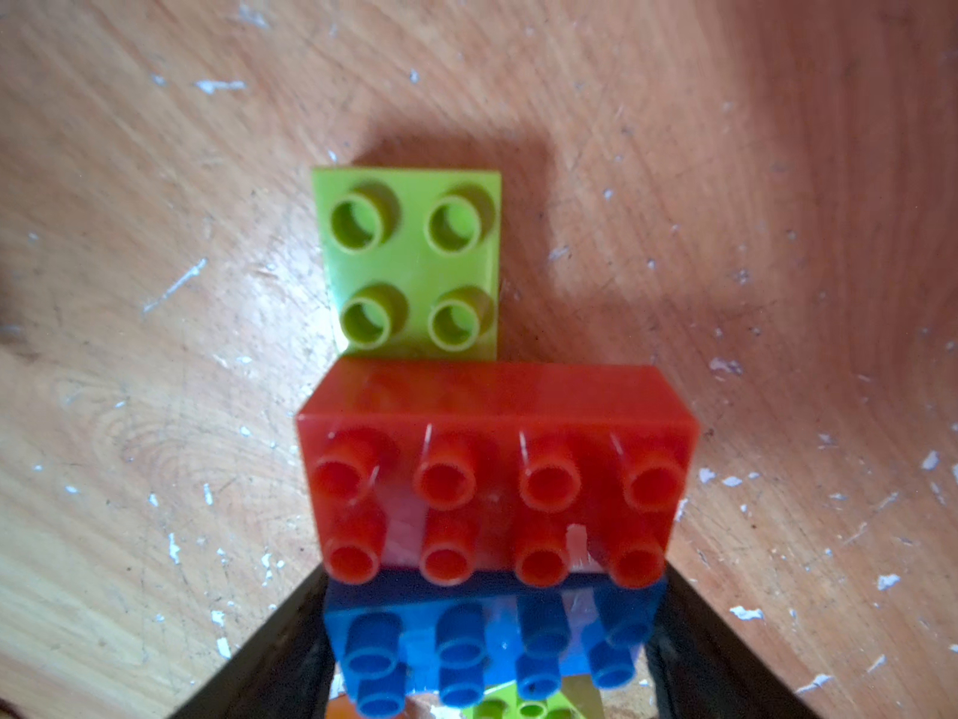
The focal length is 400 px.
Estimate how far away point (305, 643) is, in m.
0.076
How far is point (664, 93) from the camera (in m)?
0.079
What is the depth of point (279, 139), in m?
0.082
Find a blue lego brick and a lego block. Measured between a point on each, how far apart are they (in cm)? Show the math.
Blue lego brick: at (420, 637), depth ≈ 8.0 cm
Lego block: at (408, 226), depth ≈ 7.2 cm
Offset in the image plane ≈ 7.4 cm
Depth offset = 8.0 − 7.2 = 0.8 cm
Distance = √(offset in the image plane² + depth offset²) = √(7.4² + 0.8²) = 7.4 cm
